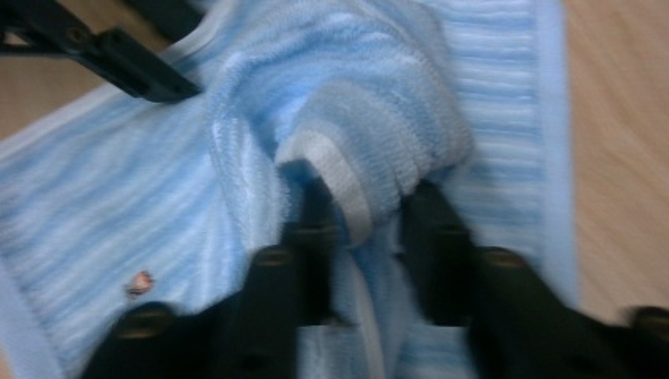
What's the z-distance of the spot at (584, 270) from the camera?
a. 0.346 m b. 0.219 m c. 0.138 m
c
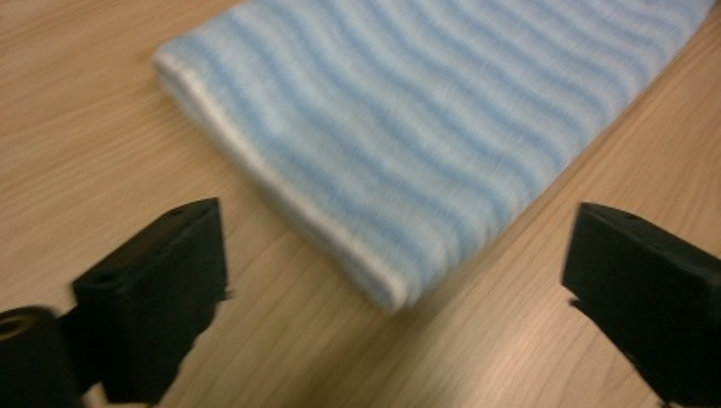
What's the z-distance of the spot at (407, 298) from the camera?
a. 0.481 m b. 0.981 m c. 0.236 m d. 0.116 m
d
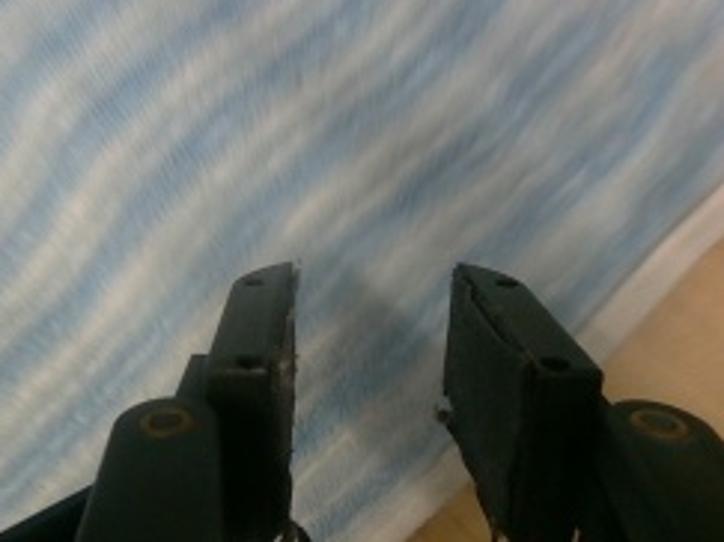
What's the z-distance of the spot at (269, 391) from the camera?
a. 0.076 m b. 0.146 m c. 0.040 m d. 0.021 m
a
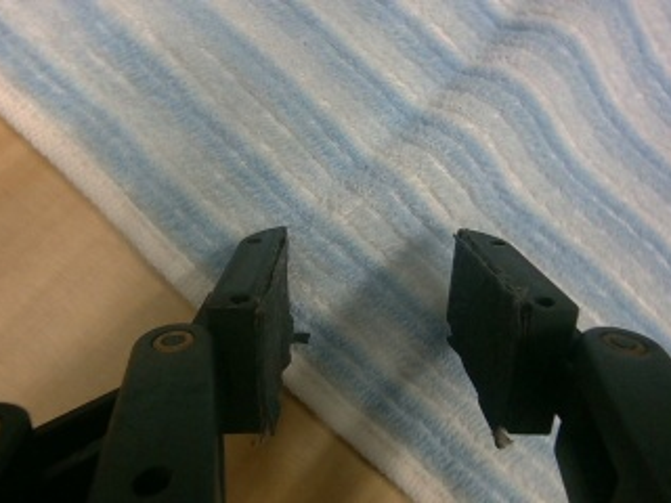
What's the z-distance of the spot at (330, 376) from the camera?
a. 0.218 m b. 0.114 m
b
